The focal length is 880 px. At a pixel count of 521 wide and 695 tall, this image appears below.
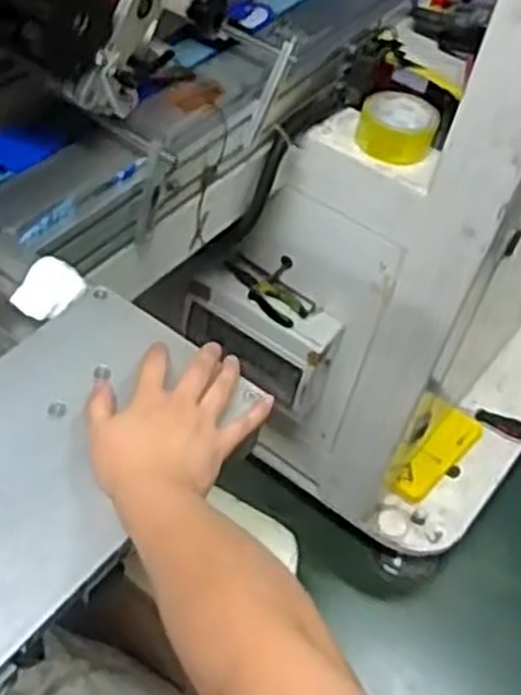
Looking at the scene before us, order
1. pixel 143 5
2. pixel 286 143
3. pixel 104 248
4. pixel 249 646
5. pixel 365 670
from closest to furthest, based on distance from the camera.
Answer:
pixel 249 646 < pixel 143 5 < pixel 104 248 < pixel 286 143 < pixel 365 670

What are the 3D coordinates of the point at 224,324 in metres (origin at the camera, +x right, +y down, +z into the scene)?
(-0.058, -0.036, 1.374)

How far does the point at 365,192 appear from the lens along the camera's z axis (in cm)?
117.7

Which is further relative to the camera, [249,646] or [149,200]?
[149,200]

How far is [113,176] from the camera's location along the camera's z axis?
0.92 metres

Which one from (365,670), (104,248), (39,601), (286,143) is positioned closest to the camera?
(39,601)

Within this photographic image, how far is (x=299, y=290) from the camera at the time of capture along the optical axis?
4.404 feet

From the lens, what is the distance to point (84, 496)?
611 mm

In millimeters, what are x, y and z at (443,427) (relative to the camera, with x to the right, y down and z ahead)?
(331, 145, 1696)

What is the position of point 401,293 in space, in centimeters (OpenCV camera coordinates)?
(18.9, -7.5, 124.2)

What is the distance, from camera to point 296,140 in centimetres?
118.1

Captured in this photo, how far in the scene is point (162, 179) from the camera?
953 millimetres

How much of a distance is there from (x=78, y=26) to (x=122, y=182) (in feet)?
0.62

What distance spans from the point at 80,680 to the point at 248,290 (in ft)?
1.98

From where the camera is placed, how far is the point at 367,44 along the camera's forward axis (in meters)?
1.21

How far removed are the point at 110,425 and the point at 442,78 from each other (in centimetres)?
80.0

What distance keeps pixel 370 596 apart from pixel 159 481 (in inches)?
44.98

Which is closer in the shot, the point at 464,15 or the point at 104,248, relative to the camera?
the point at 104,248

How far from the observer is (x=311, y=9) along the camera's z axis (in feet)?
3.99

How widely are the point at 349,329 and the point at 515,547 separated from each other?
102.5cm

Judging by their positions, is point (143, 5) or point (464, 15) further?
point (464, 15)

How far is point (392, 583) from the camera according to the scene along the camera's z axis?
1.64m
